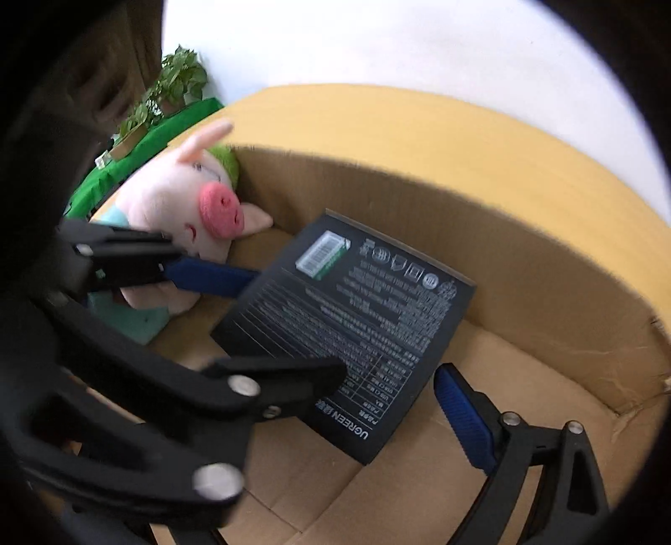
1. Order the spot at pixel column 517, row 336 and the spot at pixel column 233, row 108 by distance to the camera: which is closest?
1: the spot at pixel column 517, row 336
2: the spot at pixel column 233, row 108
1
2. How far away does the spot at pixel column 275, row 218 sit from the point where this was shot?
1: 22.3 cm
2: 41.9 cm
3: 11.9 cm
1
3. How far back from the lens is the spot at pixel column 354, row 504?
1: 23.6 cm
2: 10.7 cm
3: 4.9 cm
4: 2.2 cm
2
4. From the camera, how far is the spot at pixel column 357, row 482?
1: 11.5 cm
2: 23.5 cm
1
